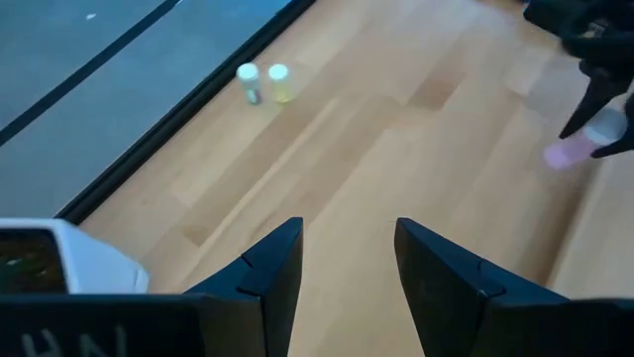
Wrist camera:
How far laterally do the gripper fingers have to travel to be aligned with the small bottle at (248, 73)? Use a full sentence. The side offset from the fingertips to the small bottle at (248, 73) works out to 10.8 cm left.
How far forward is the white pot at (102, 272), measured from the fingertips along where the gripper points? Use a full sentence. Ignoring sideways offset, the white pot at (102, 272) is ahead of the fingertips along the tool axis by 15.8 cm.
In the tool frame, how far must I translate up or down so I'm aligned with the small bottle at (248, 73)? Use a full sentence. The gripper's vertical error to the small bottle at (248, 73), expressed in its own frame, is 4.4 cm up.
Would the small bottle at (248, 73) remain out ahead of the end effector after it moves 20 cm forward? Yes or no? Yes.
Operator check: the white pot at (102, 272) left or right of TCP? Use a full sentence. The lateral correction needed for the white pot at (102, 272) is to the left.
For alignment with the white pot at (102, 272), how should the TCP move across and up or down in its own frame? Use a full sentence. In the end effector's frame, pointing the fingers straight at the white pot at (102, 272) calls for a shift of 21.9 cm left and 13.0 cm down.
